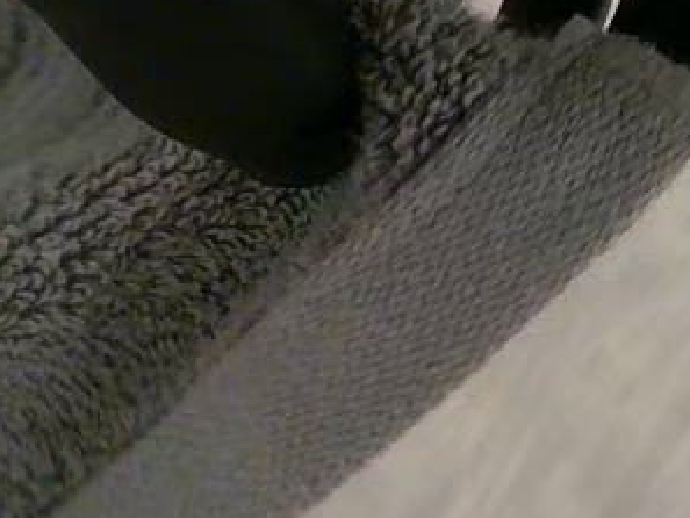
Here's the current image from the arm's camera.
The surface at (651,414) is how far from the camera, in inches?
17.0 inches.
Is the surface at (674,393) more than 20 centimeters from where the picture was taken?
Yes.
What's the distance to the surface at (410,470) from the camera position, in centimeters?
47.3 centimeters.
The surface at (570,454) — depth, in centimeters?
44.5 centimeters.
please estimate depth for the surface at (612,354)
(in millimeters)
436 millimeters.
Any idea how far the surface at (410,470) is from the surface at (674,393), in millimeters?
139 millimeters.
